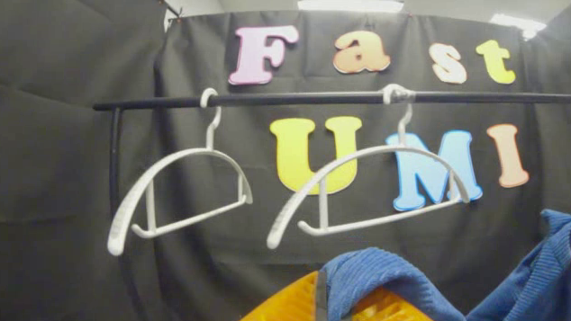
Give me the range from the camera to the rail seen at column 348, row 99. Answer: about 0.372m
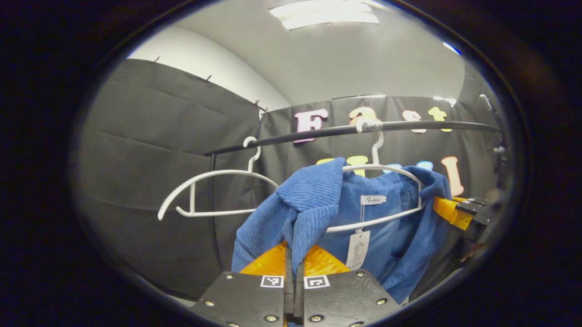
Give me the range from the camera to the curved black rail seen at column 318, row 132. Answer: about 0.263m
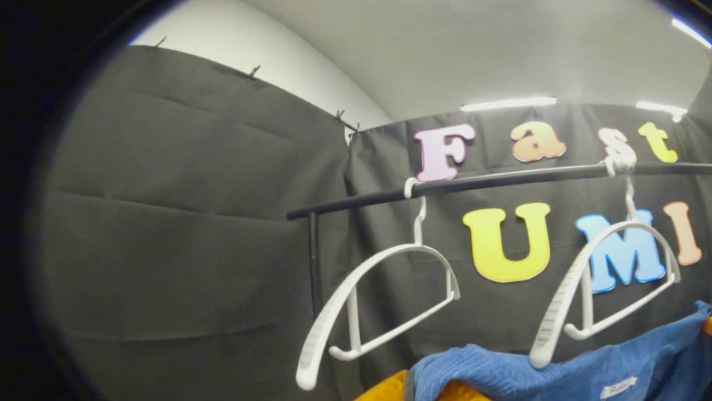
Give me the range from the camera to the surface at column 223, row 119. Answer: about 0.843m
